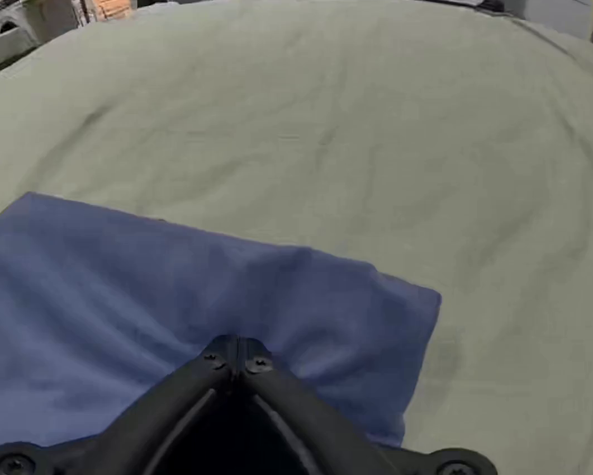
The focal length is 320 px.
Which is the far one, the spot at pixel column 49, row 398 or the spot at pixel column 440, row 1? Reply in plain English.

Of the spot at pixel column 49, row 398 and the spot at pixel column 440, row 1, the camera is farther from the spot at pixel column 440, row 1.

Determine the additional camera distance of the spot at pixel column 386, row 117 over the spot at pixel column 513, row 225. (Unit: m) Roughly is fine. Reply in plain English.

The spot at pixel column 386, row 117 is farther from the camera than the spot at pixel column 513, row 225 by 0.08 meters.

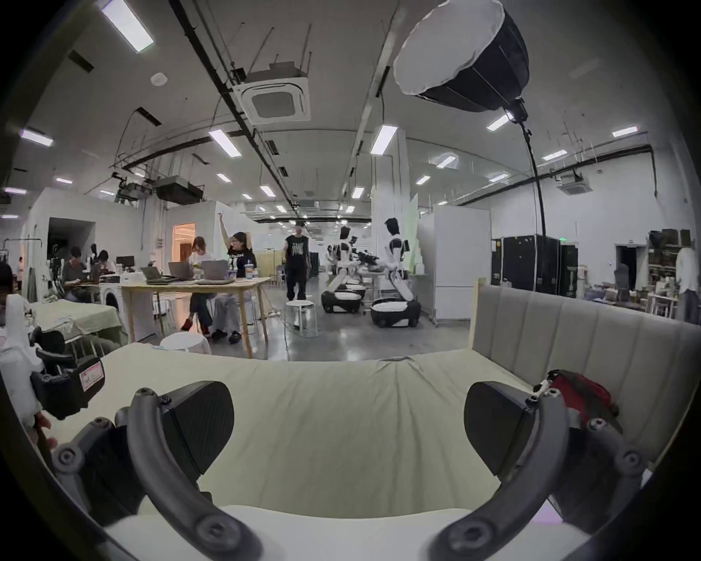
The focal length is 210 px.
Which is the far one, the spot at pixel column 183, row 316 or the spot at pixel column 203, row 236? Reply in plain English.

Of the spot at pixel column 183, row 316 and the spot at pixel column 203, row 236, the camera is farther from the spot at pixel column 203, row 236.

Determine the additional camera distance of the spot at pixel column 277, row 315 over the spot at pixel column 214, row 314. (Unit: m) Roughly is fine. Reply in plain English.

The spot at pixel column 277, row 315 is farther from the camera than the spot at pixel column 214, row 314 by 1.11 meters.

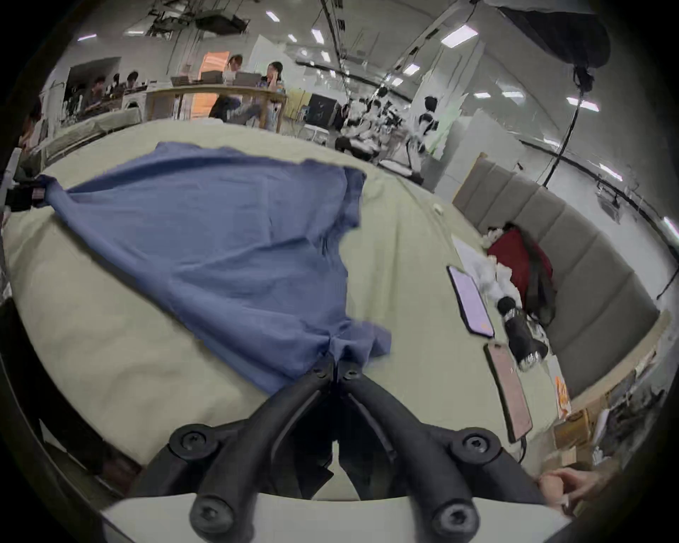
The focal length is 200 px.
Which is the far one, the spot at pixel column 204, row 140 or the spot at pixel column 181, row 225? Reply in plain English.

Of the spot at pixel column 204, row 140 and the spot at pixel column 181, row 225, the camera is farther from the spot at pixel column 204, row 140.

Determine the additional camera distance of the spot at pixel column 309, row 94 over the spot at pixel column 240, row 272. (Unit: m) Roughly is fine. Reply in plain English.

The spot at pixel column 309, row 94 is farther from the camera than the spot at pixel column 240, row 272 by 5.34 meters.

